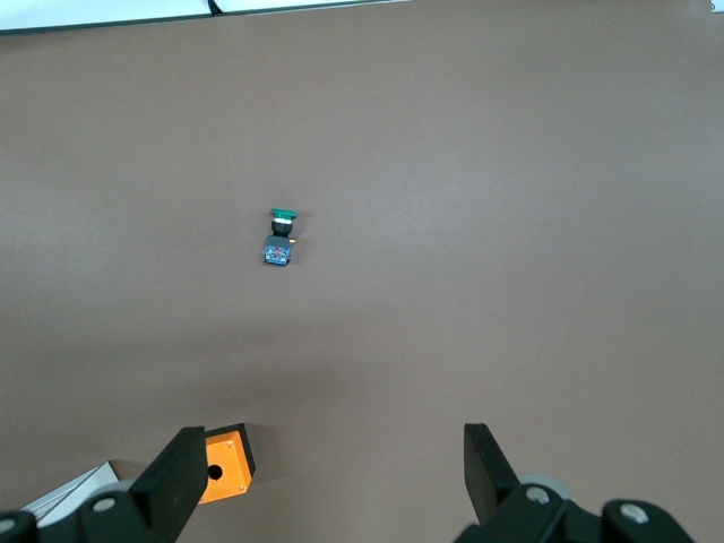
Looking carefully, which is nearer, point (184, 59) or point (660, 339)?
point (184, 59)

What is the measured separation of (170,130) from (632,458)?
34.35 inches

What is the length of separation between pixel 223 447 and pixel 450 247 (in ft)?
1.427

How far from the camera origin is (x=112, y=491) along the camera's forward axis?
11.1 cm

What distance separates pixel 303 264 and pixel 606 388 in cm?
50.9

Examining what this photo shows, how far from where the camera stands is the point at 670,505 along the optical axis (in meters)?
0.692

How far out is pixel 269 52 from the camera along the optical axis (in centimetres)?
63.6

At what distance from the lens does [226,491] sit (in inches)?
24.00

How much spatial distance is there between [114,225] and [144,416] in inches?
11.52

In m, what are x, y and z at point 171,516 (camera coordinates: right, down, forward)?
(-0.055, 0.069, 0.123)

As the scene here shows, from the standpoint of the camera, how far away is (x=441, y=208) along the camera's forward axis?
2.153 ft

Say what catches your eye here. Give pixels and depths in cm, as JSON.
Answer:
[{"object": "orange box", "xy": [222, 464], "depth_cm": 60.8}]

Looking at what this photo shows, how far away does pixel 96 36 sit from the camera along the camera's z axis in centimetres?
63.0

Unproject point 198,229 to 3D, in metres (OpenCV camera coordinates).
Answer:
(-0.247, -0.066, 0.650)

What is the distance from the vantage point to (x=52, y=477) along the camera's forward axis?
0.665m

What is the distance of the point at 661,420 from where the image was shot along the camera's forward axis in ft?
2.244
